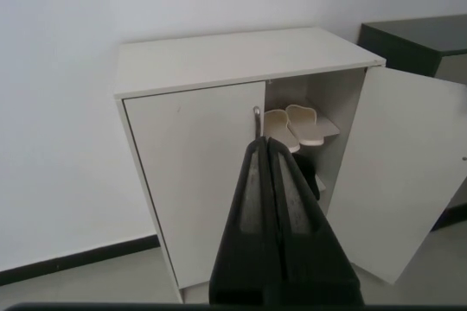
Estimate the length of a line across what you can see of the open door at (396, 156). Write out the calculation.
Actual size ≈ 24.1 cm
Opposite edges: (352, 126), (453, 194)
Apparent size = √((453 − 352)² + (194 − 126)²) = 122 px
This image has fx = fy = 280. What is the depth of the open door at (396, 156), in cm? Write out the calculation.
Depth = focal length × actual size / apparent size = 280 × 24.1 / 122 = 55.3 cm
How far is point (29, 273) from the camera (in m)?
0.909
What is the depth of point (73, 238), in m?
0.891
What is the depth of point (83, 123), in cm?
68.4
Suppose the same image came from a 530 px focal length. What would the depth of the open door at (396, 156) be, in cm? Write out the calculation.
Depth = focal length × actual size / apparent size = 530 × 24.1 / 122 = 104.7 cm
